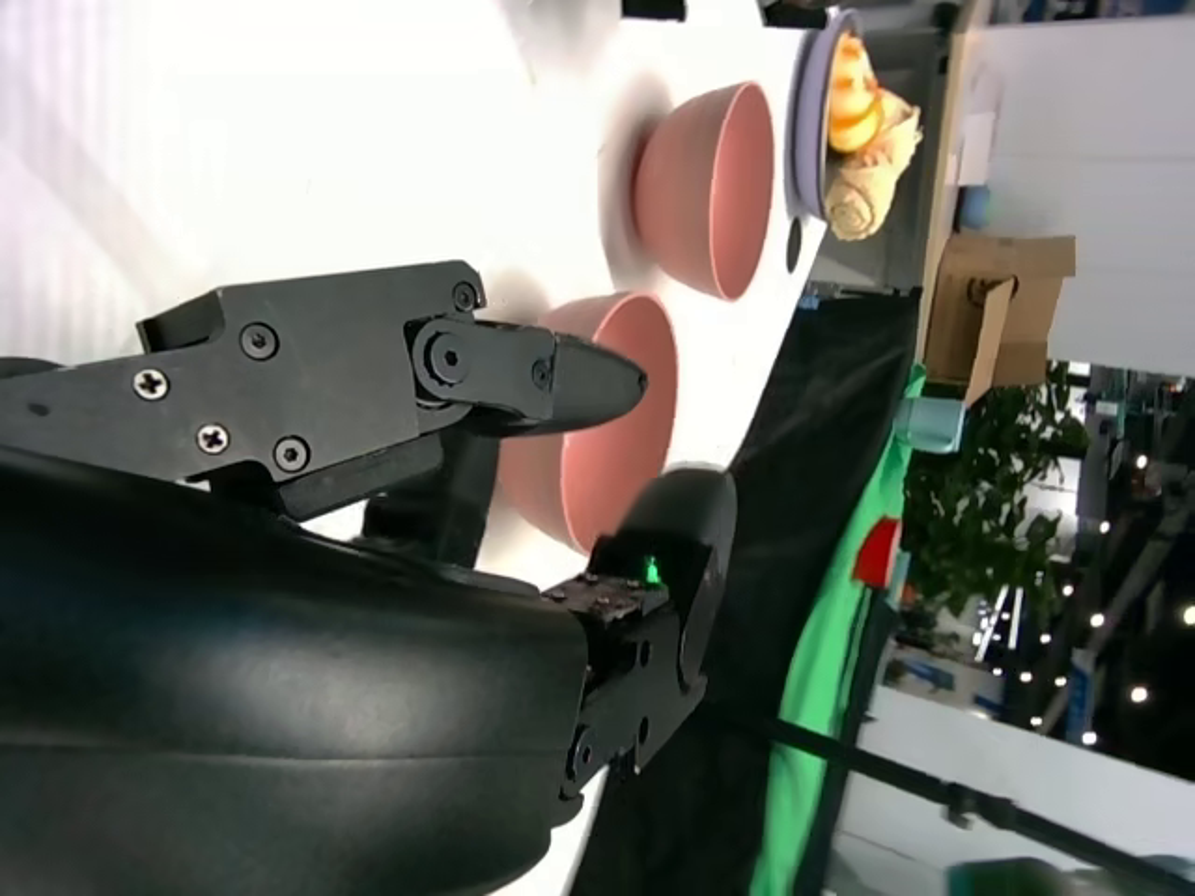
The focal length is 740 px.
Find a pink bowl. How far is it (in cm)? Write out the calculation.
Position in the image: (702, 178)
Edges: (689, 284), (717, 90)
Apparent span = √((717 - 689)² + (284 - 90)²) = 196 px
Actual span ≈ 9.7 cm
Distance = focal length · actual span / apparent span = 740 · 9.7 / 196 = 36.6 cm
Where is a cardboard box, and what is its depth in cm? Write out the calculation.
Position in the image: (998, 288)
Edges: (986, 388), (1011, 239)
Apparent span = √((1011 - 986)² + (388 - 239)²) = 151 px
Actual span ≈ 35.3 cm
Distance = focal length · actual span / apparent span = 740 · 35.3 / 151 = 173.0 cm
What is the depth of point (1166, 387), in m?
4.071
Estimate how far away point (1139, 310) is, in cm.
189.7
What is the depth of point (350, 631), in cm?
6.5
